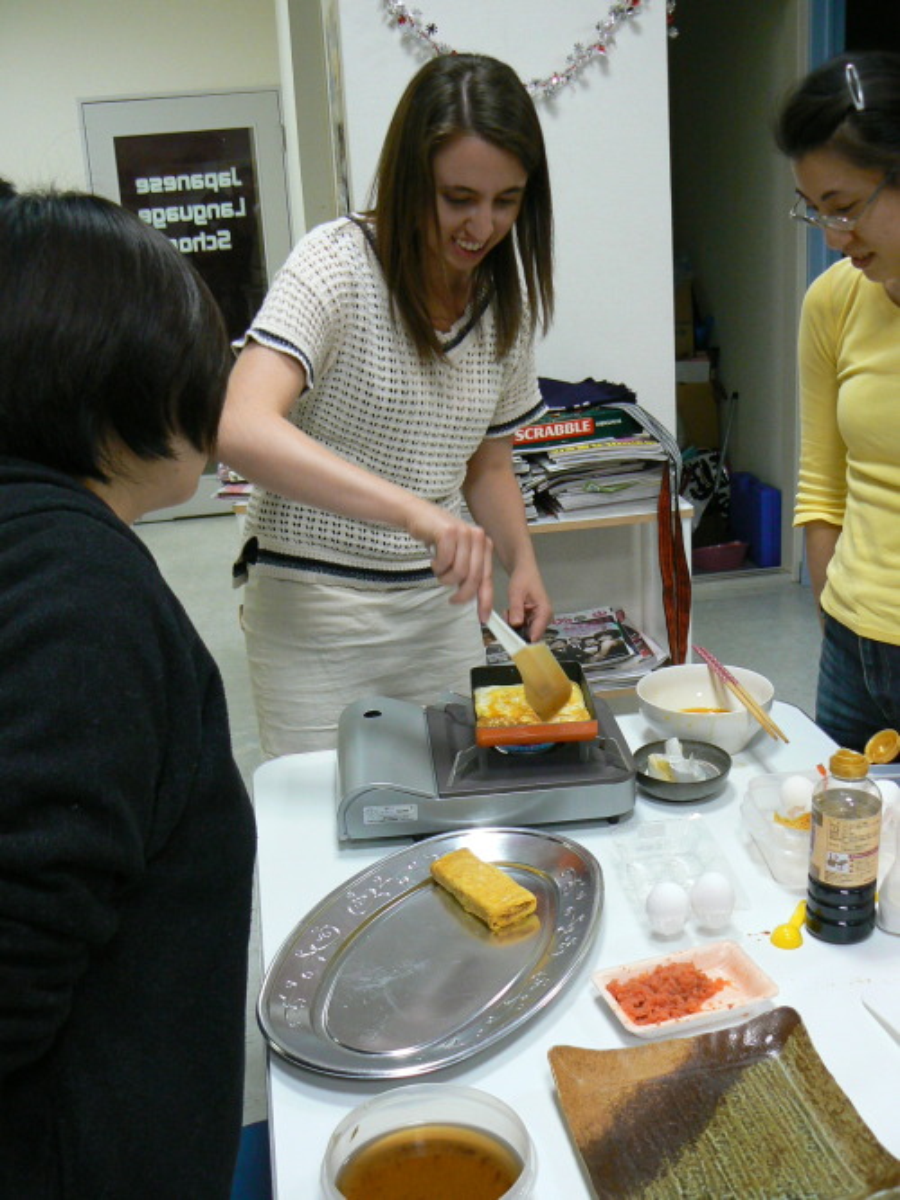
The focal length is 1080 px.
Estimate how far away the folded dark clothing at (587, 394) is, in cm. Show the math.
Edge pixels: (541, 395), (636, 395)
Real size ~ 23.4 cm
Apparent size = 636 - 541 = 95 px
Distance = focal length * real size / apparent size = 1080 * 23.4 / 95 = 266.0 cm
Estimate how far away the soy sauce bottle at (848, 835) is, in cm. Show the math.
Edge pixels: (849, 750), (838, 945)
Real size ~ 18.4 cm
Apparent size = sqrt((849 - 838)**2 + (945 - 750)**2) = 195 px
Distance = focal length * real size / apparent size = 1080 * 18.4 / 195 = 101.9 cm
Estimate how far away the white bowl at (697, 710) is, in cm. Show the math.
Edge pixels: (638, 681), (768, 712)
Real size ~ 18.6 cm
Apparent size = sqrt((768 - 638)**2 + (712 - 681)**2) = 134 px
Distance = focal length * real size / apparent size = 1080 * 18.6 / 134 = 149.9 cm
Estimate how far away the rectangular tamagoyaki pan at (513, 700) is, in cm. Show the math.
Edge pixels: (473, 709), (592, 702)
Real size ~ 14.1 cm
Apparent size = sqrt((592 - 473)**2 + (709 - 702)**2) = 119 px
Distance = focal length * real size / apparent size = 1080 * 14.1 / 119 = 128.0 cm
